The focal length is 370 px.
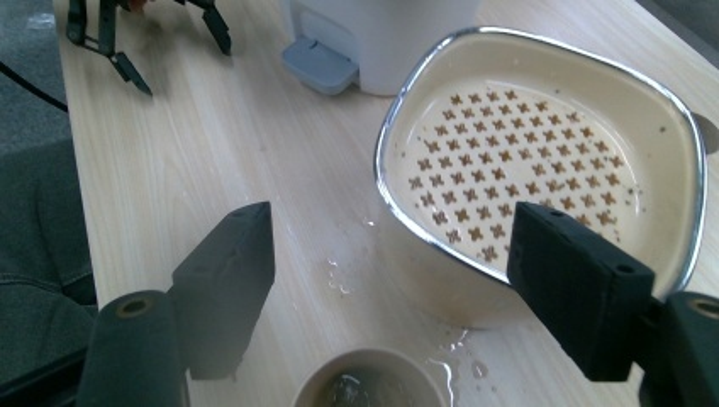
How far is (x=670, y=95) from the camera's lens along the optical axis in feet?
0.61

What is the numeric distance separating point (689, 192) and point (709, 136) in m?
0.25

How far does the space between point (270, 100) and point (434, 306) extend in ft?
0.78

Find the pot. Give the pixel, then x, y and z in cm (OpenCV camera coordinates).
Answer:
(541, 160), at (10.0, -2.3, 20.0)

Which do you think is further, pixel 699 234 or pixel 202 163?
pixel 202 163

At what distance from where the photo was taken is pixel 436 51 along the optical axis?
20.0cm

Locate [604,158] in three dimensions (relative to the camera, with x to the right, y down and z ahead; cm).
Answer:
(13.5, -2.4, 20.1)

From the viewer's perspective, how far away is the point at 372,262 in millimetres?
280

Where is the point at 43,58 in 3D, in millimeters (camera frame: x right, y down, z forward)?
(-1089, -498, 1263)

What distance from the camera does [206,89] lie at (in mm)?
353

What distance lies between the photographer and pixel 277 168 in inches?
12.41

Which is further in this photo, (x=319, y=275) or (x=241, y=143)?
(x=241, y=143)

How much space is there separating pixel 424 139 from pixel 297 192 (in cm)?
13.6

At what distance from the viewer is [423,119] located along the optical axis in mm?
209

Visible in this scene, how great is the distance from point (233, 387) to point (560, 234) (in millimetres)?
234

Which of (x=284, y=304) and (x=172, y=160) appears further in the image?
(x=172, y=160)

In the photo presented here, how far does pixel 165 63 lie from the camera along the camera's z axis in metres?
0.37

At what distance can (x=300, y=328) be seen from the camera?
0.848ft

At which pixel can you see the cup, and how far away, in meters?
(370,382), 0.214 meters
